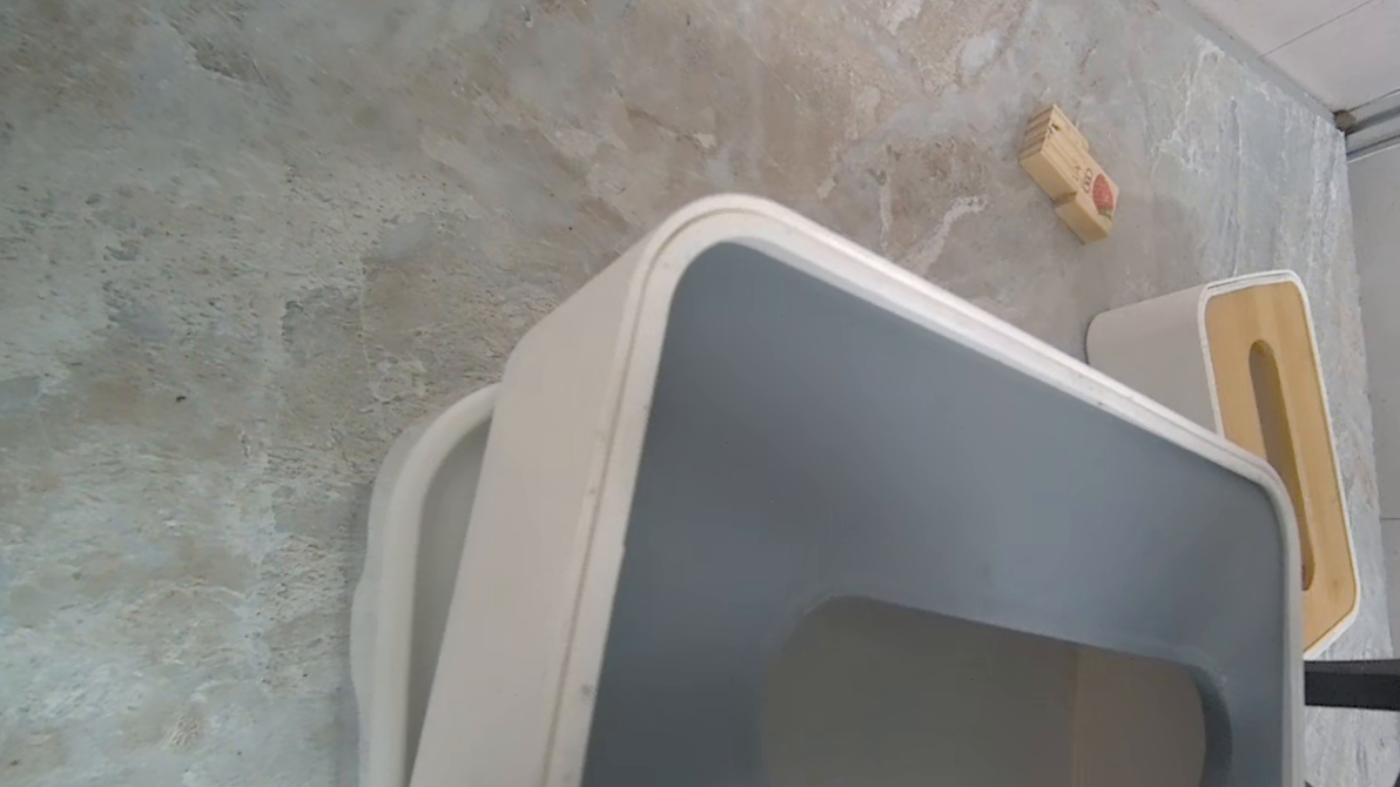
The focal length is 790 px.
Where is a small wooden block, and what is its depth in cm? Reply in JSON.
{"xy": [1069, 169], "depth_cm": 38.3}
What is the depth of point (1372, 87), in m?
0.63
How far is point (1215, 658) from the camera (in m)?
0.16
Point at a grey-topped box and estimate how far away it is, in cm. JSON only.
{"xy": [934, 557], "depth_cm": 12.1}
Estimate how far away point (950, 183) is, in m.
0.35
